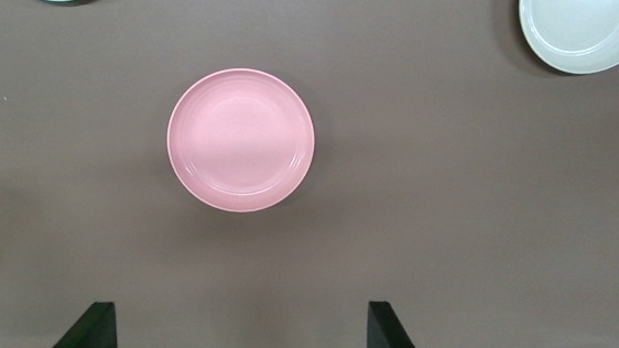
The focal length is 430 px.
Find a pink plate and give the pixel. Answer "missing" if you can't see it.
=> x=241, y=140
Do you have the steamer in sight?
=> No.
